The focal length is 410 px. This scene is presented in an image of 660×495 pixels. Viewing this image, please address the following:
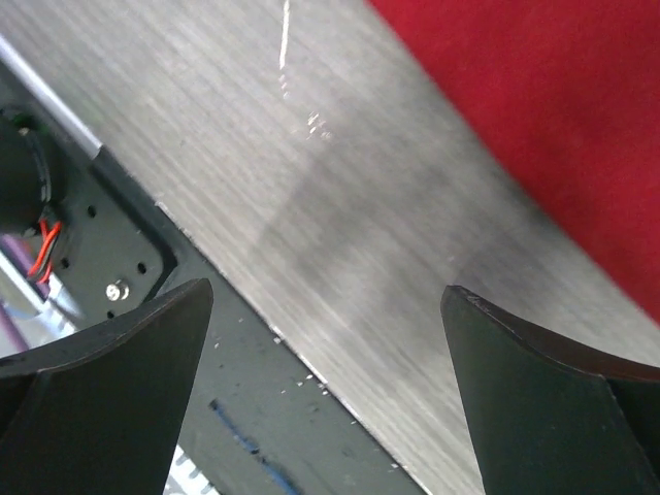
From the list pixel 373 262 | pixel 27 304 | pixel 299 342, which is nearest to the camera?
pixel 373 262

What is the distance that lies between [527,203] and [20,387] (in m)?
0.141

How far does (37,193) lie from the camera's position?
0.198m

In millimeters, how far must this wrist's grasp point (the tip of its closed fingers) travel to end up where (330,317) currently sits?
29

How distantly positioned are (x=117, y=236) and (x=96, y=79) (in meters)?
0.077

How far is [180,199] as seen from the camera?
192mm

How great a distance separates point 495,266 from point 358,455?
10.9cm

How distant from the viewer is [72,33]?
19.4 cm

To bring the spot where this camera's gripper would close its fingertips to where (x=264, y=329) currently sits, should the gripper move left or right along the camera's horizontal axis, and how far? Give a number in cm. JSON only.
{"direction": "left", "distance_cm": 2.9}

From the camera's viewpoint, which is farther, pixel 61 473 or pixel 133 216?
pixel 133 216

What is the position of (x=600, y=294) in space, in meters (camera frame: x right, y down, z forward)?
(0.090, 0.016, 0.134)

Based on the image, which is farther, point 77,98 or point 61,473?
point 77,98

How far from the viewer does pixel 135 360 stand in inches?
3.71

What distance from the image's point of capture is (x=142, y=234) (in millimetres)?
196

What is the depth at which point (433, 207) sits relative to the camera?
14.9 centimetres

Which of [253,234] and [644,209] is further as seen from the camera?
[253,234]

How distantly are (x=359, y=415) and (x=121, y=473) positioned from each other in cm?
11.2

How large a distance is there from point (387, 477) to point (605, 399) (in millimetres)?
147

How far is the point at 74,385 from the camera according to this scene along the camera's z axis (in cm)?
7.2

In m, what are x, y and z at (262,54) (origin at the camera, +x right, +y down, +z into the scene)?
(-0.028, -0.077, 0.160)

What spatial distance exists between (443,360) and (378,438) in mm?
51

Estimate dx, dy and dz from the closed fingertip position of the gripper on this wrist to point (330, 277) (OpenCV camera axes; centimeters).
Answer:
(0.2, -0.5, 2.2)

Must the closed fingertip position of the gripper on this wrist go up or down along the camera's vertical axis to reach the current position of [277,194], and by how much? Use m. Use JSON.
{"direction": "up", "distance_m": 0.040}

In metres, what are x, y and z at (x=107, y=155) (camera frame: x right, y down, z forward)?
(-0.113, -0.046, 0.202)

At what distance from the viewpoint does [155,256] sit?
196 mm

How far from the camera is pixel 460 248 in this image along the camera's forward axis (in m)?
0.148

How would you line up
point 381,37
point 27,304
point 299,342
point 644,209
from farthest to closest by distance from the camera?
point 27,304 → point 299,342 → point 381,37 → point 644,209
